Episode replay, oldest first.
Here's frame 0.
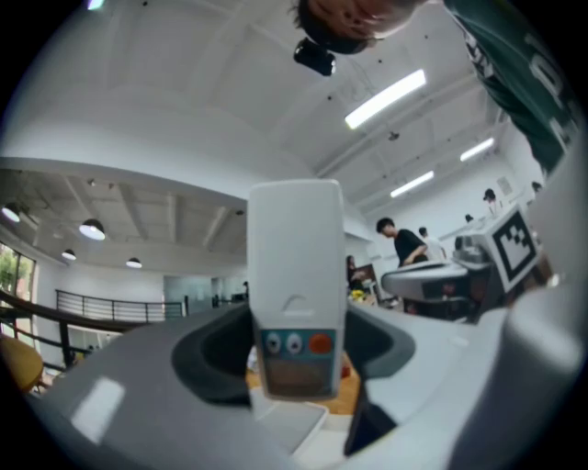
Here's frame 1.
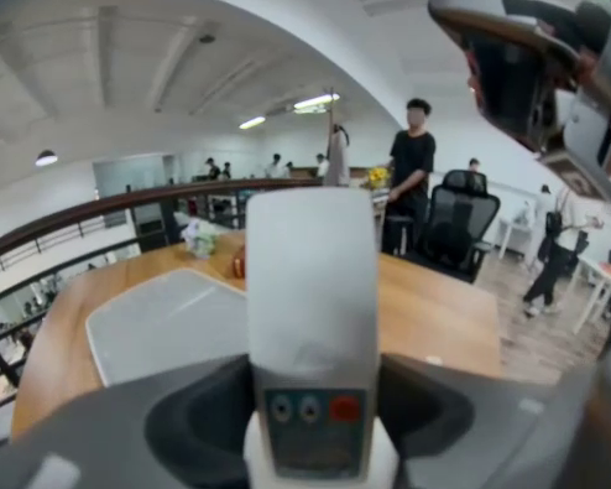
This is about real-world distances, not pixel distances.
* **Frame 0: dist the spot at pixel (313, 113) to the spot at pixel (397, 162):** 2.67 m.
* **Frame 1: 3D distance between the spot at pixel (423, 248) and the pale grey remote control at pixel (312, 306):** 1.56 m.
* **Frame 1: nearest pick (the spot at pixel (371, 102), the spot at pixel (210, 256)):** The spot at pixel (210, 256).
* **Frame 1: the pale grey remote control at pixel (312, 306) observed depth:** 0.09 m.
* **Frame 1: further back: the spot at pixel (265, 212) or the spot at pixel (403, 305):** The spot at pixel (403, 305).
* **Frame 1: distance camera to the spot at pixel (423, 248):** 1.33 m.
